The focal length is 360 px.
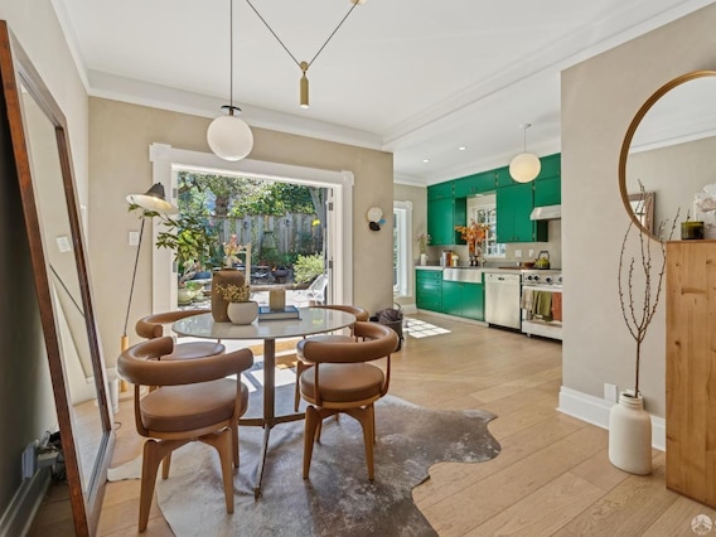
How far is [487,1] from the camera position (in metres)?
2.22

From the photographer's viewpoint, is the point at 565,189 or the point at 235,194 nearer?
the point at 565,189

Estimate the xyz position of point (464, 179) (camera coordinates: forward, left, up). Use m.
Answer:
(6.34, -1.93, 1.60)

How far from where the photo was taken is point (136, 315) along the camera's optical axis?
11.1 ft

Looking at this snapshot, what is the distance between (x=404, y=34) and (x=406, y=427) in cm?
279

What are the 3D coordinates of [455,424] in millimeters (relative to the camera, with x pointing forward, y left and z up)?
(2466, -688, -1087)

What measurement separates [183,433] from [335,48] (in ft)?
8.97

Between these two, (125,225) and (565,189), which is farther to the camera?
(125,225)

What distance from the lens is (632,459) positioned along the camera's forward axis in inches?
73.4

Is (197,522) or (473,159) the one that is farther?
(473,159)

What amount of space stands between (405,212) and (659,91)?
515cm

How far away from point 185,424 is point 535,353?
12.8 feet

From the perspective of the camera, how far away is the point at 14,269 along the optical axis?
1562mm

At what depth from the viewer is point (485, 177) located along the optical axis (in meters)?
5.91

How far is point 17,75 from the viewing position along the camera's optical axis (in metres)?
1.45

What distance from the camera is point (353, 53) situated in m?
2.81

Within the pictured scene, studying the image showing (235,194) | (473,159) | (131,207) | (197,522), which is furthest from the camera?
(235,194)

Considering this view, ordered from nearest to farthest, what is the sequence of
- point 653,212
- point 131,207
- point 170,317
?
point 653,212
point 170,317
point 131,207

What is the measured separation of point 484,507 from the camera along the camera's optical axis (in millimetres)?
1644

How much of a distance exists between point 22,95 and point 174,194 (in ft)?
6.66

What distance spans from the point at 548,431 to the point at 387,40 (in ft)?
9.84

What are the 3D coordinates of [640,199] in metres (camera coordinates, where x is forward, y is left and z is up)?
(2.17, -1.78, 0.43)

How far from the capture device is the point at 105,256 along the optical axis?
10.7ft
